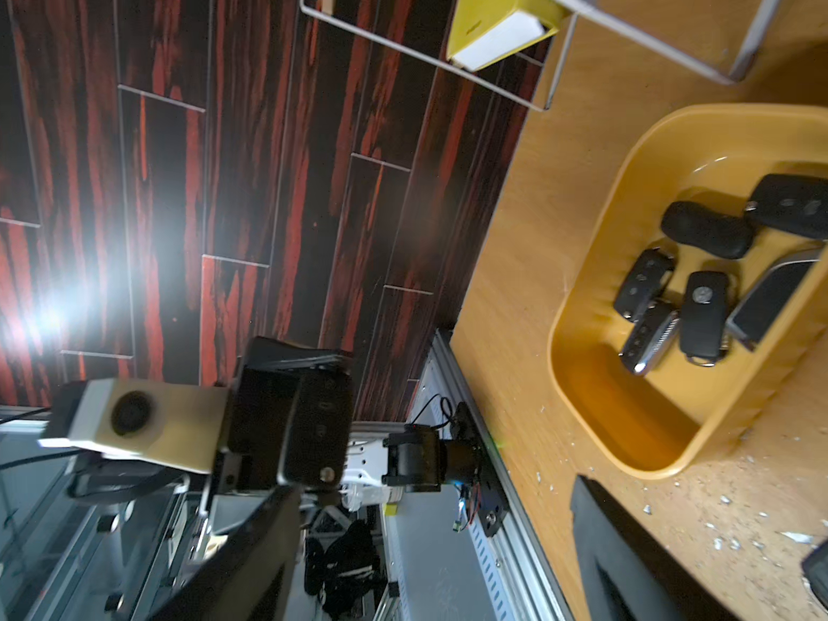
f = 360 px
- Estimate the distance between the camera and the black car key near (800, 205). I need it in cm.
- about 22.7 cm
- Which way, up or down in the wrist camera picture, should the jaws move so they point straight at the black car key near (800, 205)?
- up
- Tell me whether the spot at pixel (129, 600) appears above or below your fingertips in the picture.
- below
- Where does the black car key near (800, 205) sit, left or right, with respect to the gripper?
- right
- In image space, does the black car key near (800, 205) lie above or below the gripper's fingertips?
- above
